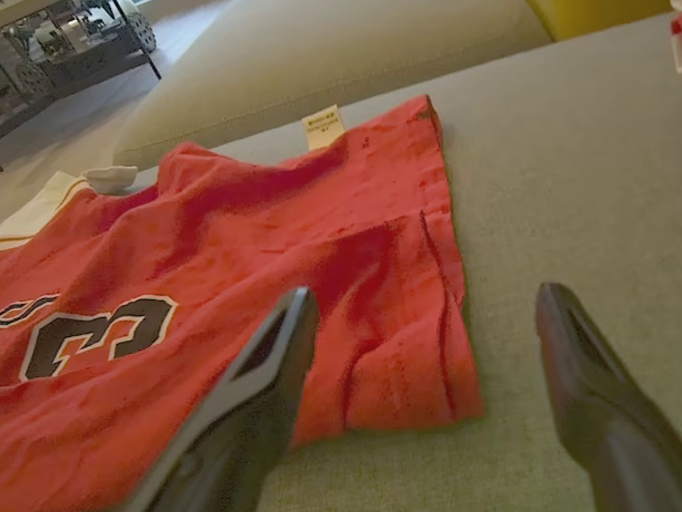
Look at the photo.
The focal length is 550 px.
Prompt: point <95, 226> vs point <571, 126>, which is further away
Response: point <95, 226>

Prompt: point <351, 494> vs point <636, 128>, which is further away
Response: point <636, 128>

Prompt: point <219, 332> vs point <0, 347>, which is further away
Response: point <0, 347>

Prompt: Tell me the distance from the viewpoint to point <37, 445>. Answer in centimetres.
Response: 22.2

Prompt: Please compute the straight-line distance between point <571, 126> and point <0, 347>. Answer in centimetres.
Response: 30.8

